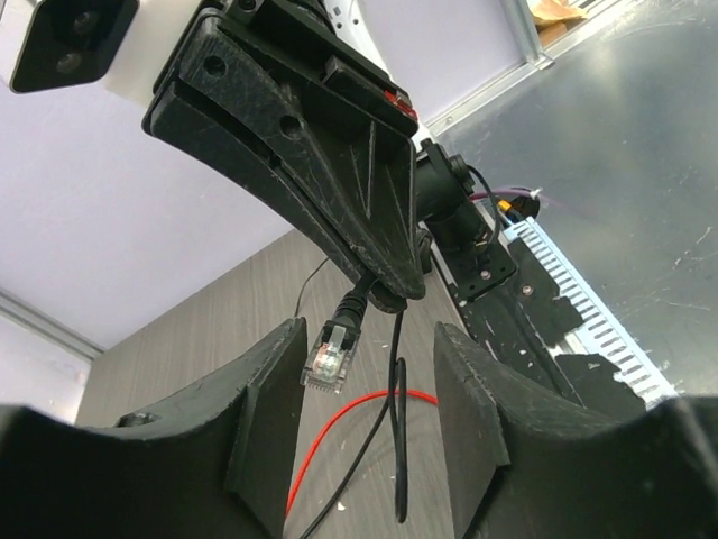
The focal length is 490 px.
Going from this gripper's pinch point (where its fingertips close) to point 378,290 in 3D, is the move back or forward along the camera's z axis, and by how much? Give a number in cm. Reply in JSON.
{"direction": "forward", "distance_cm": 4.4}

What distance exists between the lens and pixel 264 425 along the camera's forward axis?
0.309ft

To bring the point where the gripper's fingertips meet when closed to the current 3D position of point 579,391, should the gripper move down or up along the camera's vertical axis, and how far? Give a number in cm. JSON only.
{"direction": "down", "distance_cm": 9.0}

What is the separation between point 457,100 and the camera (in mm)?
820

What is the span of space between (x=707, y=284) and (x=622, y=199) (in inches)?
5.67

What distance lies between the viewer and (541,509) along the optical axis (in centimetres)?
5.7

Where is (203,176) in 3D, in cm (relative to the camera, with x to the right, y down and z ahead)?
(-26.0, -15.6, 82.4)

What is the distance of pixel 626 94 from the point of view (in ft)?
2.053

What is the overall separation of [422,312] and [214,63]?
45.2cm

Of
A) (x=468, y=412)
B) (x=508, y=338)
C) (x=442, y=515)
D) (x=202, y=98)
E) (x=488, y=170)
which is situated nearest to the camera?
(x=468, y=412)

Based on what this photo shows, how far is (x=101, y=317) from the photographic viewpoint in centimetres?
96.7

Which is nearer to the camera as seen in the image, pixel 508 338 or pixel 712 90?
pixel 508 338

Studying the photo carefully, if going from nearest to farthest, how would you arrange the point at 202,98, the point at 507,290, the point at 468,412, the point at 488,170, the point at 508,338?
the point at 468,412, the point at 202,98, the point at 508,338, the point at 507,290, the point at 488,170

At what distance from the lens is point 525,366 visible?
47.0 cm

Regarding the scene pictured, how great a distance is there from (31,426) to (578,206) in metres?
0.597

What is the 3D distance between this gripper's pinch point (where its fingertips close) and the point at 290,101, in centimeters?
9.1

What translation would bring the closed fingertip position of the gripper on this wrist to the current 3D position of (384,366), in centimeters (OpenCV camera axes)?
(2.7, 9.5, 42.1)

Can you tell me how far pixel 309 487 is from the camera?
522 millimetres

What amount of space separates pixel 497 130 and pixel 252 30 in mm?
615

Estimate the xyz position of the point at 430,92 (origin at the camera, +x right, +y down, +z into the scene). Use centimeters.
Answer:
(12.0, -29.6, 80.9)

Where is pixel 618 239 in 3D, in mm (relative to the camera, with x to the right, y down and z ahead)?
(274, -31, 499)

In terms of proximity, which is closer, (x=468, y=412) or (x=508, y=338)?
(x=468, y=412)

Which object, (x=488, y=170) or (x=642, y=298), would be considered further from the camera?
(x=488, y=170)

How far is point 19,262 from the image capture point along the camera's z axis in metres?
0.865

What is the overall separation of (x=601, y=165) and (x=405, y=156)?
45.1cm

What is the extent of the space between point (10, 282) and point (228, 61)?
929mm

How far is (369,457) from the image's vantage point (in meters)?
0.504
